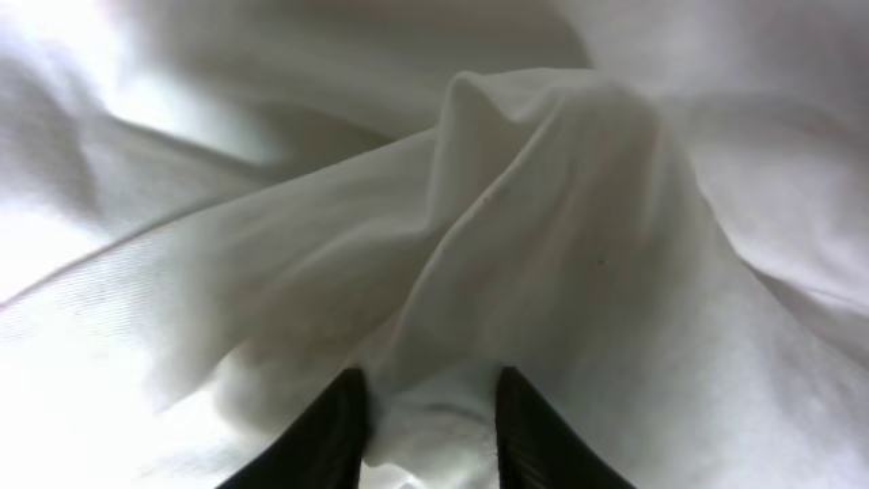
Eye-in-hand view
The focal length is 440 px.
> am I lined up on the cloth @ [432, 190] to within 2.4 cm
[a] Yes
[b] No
b
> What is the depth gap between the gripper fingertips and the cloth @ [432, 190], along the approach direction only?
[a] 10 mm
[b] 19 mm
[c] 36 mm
c
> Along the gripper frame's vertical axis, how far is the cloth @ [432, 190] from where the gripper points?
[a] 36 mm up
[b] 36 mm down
a
